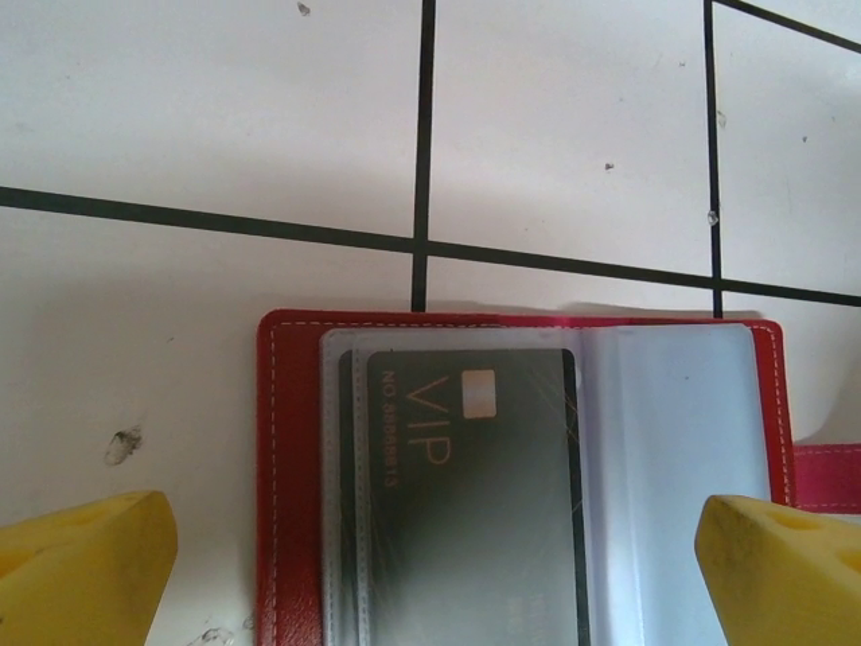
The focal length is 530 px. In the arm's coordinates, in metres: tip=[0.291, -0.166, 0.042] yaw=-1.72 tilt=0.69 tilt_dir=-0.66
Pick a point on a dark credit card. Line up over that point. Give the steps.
Dark credit card: at (479, 551)
Spot straight below the gripper: (397, 497)
Gap right in the image ≈ 0.019 m
Gap up in the image ≈ -0.013 m
Image right, in the arm's axes = (cos(yaw), sin(yaw)) = (cos(-1.72), sin(-1.72)) = (-0.149, -0.989)
Image up, in the arm's axes = (-sin(yaw), cos(yaw)) = (0.989, -0.149)
Move = gap right · image right + gap up · image up = 0.019 · (-0.149, -0.989) + (-0.013) · (0.989, -0.149) = (-0.016, -0.017) m
Goal = tip + move = (0.291, -0.166) + (-0.016, -0.017) = (0.275, -0.183) m
Distance to move = √((-0.016)² + (-0.017)²) = 0.023 m
Already lined up (within 0.02 m)? 0.023 ≥ 0.02, so no
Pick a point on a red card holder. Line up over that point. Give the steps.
Red card holder: at (291, 333)
Spot straight below the gripper: (397, 497)
Gap right in the image ≈ -0.022 m
Gap up in the image ≈ 0.035 m
Image right, in the arm's axes = (cos(yaw), sin(yaw)) = (cos(-1.72), sin(-1.72)) = (-0.149, -0.989)
Image up, in the arm's axes = (-sin(yaw), cos(yaw)) = (0.989, -0.149)
Move = gap right · image right + gap up · image up = -0.022 · (-0.149, -0.989) + 0.035 · (0.989, -0.149) = (0.038, 0.017) m
Goal = tip + move = (0.291, -0.166) + (0.038, 0.017) = (0.329, -0.149) m
Distance to move = √(0.038² + 0.017²) = 0.042 m
Already lined up (within 0.02 m)? 0.042 ≥ 0.02, so no
